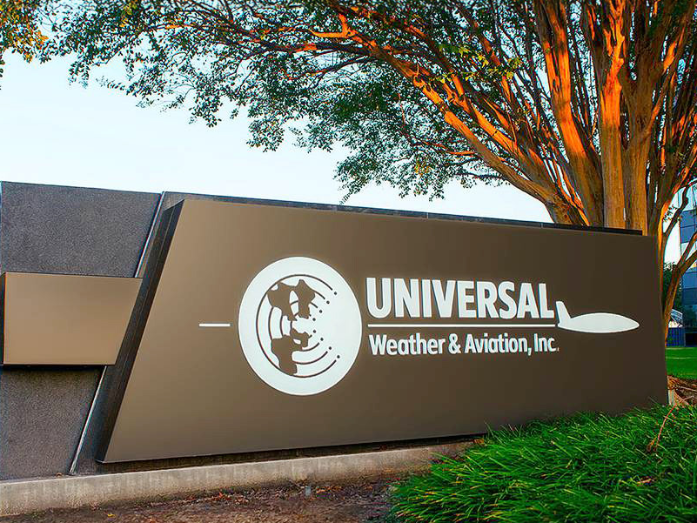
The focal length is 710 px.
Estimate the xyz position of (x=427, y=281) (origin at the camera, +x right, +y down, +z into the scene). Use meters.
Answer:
(0.78, 0.20, 7.01)

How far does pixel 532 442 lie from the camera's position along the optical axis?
17.1 ft

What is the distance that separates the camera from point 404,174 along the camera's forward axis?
53.6ft

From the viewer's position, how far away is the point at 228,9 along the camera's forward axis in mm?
10855

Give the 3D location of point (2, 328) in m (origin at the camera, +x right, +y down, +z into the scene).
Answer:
(-2.62, 0.51, 5.32)

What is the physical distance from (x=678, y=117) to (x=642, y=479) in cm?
1008

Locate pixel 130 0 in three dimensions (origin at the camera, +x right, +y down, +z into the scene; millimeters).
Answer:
(-3139, -3746, 10246)

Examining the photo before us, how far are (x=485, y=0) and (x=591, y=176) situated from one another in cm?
319

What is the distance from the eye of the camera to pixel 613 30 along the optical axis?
988 cm

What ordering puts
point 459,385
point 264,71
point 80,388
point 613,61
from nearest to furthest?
1. point 80,388
2. point 459,385
3. point 613,61
4. point 264,71

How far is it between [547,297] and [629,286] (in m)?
1.27

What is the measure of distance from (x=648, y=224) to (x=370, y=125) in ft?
20.3

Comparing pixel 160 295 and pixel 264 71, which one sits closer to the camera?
pixel 160 295

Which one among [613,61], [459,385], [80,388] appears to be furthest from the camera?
[613,61]

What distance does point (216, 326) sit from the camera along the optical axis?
5.99 meters

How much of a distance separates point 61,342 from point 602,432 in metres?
4.12

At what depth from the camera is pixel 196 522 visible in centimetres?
495

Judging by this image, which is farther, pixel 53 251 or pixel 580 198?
pixel 580 198

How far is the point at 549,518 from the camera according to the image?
3.54 m

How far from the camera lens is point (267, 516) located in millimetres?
5095

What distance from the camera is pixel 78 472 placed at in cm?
554

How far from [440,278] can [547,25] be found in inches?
215

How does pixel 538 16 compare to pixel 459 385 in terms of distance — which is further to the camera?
pixel 538 16
